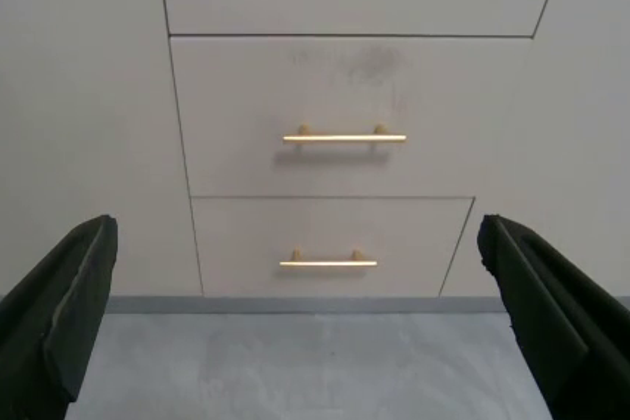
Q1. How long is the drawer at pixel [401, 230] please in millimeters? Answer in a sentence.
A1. From one end to the other, the drawer at pixel [401, 230] is roughly 414 mm.

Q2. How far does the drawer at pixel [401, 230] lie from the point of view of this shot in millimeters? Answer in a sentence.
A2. From the lens, the drawer at pixel [401, 230] is about 751 mm away.

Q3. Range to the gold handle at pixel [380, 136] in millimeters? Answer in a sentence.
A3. The gold handle at pixel [380, 136] sits 608 mm from the camera.

